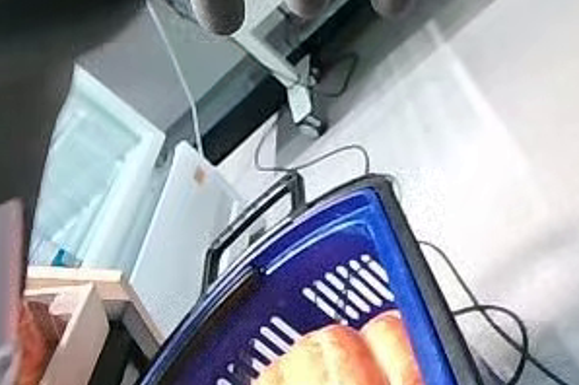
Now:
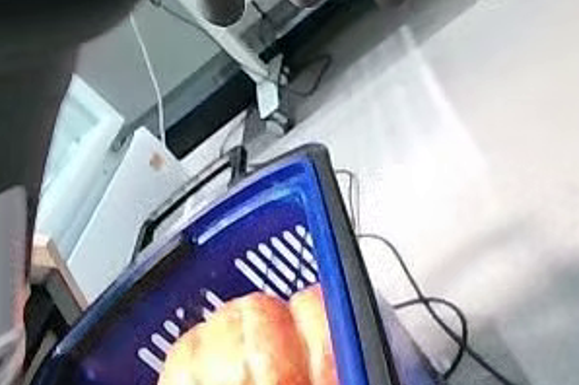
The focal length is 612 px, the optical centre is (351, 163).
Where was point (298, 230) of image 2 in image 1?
[364, 259]
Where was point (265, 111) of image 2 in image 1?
[298, 116]
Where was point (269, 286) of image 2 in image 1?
[341, 316]
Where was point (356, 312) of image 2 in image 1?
[457, 369]
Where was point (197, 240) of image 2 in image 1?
[265, 270]
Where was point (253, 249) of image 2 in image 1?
[321, 279]
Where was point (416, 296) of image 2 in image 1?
[472, 304]
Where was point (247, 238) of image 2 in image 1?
[315, 267]
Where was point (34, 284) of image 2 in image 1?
[111, 320]
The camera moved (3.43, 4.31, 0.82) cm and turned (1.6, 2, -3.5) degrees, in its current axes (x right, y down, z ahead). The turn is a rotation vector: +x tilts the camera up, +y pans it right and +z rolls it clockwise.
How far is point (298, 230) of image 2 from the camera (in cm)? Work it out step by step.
Match in image 1: (364, 259)
Lens distortion: small
Without the rotation = (364, 259) rotated by (-1.6, -2, 3.5) degrees = (336, 277)
Disparity in y = 277 - 230 = 47 px
Pixels from centre = 277 - 163 = 114 px
Depth = (focal length * move down - pixels from centre * move ahead) / disparity = (612 * 4.31 - 114 * 0.82) / 47 = (2637.72 - 93.48) / 47 = 2544.24 / 47 = 54.1 cm
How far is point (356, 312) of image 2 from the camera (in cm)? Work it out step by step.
Match in image 1: (457, 369)
Lens distortion: small
Without the rotation = (457, 369) rotated by (-1.6, -2, 3.5) degrees = (423, 393)
Disparity in y = 393 - 312 = 81 px
Pixels from centre = 393 - 163 = 230 px
Depth = (focal length * move down - pixels from centre * move ahead) / disparity = (612 * 4.31 - 230 * 0.82) / 81 = (2637.72 - 188.6) / 81 = 2449.12 / 81 = 30.2 cm
